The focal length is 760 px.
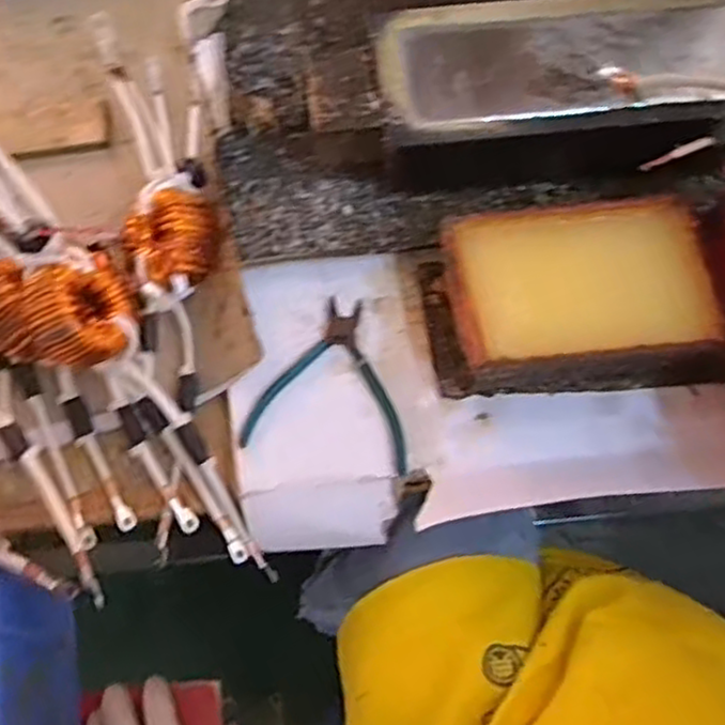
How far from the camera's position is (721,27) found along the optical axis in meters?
0.650

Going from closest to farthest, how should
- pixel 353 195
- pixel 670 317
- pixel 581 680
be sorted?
pixel 581 680
pixel 670 317
pixel 353 195

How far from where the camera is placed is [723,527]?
1308mm

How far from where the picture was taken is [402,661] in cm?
53.0

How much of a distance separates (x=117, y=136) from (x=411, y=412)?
388 mm

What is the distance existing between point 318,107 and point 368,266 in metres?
0.138

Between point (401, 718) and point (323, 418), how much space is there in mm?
215

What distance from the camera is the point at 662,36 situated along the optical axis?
64.1 centimetres

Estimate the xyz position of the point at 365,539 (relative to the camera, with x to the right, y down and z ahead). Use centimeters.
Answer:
(0.2, 13.5, 58.5)

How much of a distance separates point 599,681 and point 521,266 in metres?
0.306

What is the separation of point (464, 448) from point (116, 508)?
27.3 centimetres

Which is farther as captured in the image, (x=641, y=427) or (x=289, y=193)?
(x=289, y=193)

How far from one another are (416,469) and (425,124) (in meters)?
0.271

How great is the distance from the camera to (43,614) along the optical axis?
553 mm

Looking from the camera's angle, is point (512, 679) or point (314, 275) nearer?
point (512, 679)

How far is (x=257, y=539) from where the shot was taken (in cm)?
58.2

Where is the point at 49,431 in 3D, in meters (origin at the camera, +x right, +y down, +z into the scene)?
(-0.246, 0.054, 0.590)

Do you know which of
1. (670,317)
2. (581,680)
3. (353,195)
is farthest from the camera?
(353,195)

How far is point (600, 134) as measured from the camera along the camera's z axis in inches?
24.64

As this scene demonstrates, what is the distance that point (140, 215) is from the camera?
60.7cm

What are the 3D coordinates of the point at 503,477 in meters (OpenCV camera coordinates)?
(0.105, 0.086, 0.574)

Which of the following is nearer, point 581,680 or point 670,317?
point 581,680

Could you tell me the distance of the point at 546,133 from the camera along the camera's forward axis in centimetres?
62.5
